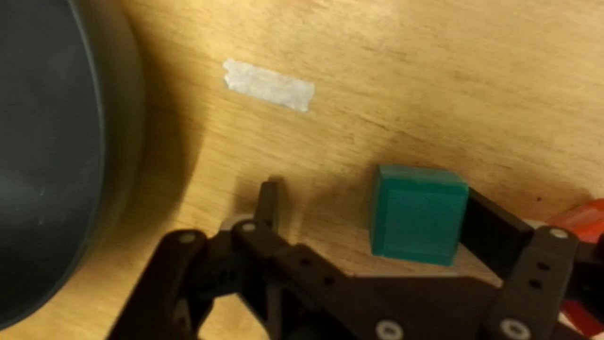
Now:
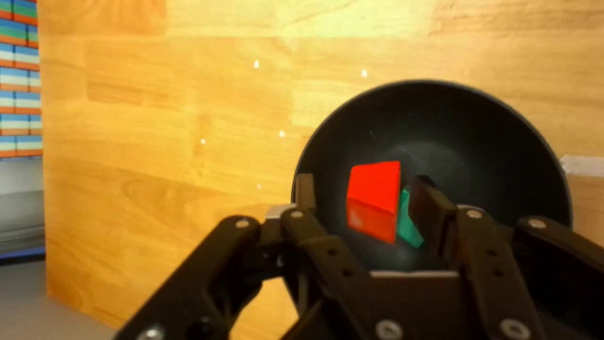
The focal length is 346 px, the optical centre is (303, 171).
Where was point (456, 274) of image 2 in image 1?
on the gripper
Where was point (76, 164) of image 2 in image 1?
out of view
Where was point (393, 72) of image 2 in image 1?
out of view
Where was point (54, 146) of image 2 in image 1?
out of view
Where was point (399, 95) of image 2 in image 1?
out of view
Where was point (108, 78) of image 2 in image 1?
out of view
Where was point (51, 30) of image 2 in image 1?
out of view
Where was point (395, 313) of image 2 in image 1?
on the gripper
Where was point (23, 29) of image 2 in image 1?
out of view
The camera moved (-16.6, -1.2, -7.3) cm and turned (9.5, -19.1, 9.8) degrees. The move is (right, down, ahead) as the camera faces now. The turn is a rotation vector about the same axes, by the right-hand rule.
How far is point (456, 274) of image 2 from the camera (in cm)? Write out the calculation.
Same point in image 1: it moves with the camera, so can't triangulate
Estimated depth ≈ 9.9 cm
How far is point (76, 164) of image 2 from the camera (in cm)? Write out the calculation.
Same point in image 1: out of view, so can't triangulate
Estimated depth ≈ 46.3 cm
